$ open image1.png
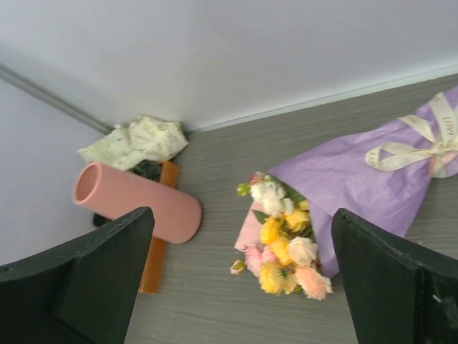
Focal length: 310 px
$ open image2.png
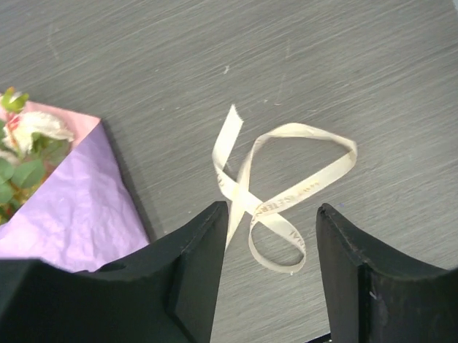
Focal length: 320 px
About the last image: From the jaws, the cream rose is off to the left as seen in the photo.
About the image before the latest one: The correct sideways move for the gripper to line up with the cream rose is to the right.
